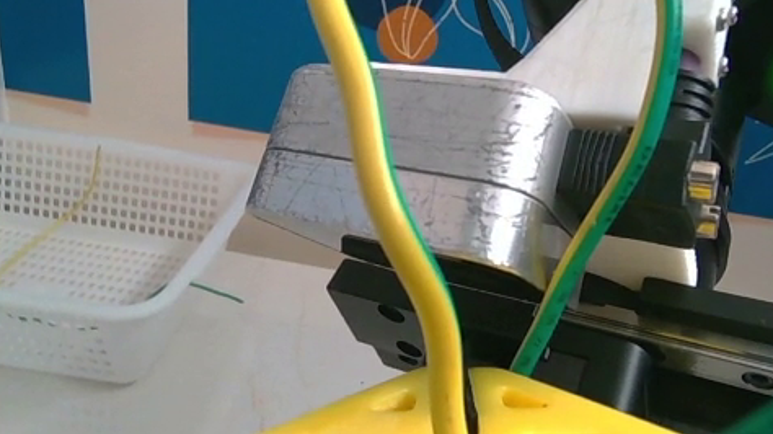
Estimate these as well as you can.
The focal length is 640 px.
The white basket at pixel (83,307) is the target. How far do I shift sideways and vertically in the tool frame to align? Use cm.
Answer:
25.5 to the left, then 20.9 down
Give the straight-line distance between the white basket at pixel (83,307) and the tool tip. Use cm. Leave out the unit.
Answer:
43.2
